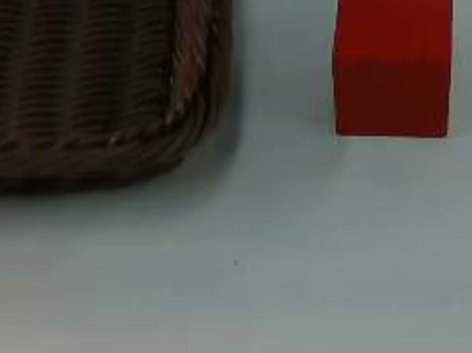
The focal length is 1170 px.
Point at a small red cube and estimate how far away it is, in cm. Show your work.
Pixel: (396, 23)
Opposite edges: (334, 57), (451, 61)
Size in pixels = √((451 − 334)² + (61 − 57)²) = 117 px
Actual size ≈ 4.7 cm
Distance = focal length × actual size / size in pixels = 1170 × 4.7 / 117 = 47.0 cm
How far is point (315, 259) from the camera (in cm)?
46.8
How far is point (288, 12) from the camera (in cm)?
56.5
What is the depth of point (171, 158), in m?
0.456
